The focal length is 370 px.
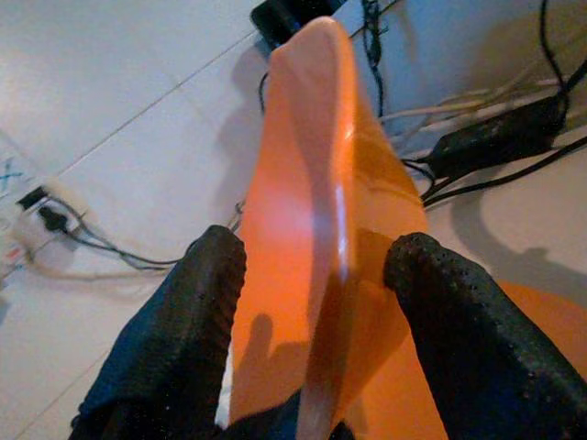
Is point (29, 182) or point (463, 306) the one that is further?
point (29, 182)

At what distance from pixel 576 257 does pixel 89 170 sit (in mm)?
654

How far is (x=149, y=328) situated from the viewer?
64 mm

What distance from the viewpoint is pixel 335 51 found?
113 millimetres

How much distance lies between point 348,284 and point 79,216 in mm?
616

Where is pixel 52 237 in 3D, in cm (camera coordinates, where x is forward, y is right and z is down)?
(57.4, -37.5, 4.0)

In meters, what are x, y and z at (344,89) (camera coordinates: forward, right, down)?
(0.104, 0.015, -0.035)

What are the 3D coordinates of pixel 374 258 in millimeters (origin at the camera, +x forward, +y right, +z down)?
(98, 22, 12)

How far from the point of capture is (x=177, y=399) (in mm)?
60

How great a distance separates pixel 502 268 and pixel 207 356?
292mm

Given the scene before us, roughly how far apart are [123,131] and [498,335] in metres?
0.690

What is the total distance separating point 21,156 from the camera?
55.6 centimetres

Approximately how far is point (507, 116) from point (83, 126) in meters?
0.618

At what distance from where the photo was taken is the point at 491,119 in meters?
0.406

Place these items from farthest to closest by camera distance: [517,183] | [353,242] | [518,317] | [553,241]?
1. [517,183]
2. [553,241]
3. [353,242]
4. [518,317]

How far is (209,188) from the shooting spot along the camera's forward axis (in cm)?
71.3

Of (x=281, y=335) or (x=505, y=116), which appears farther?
(x=505, y=116)

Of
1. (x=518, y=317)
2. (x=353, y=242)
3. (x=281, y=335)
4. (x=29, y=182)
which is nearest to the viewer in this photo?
(x=518, y=317)

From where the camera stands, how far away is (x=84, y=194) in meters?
0.608

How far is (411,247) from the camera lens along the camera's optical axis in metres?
0.090

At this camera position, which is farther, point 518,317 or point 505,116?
point 505,116

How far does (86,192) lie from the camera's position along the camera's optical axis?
61.0 cm

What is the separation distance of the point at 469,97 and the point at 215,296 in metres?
0.431
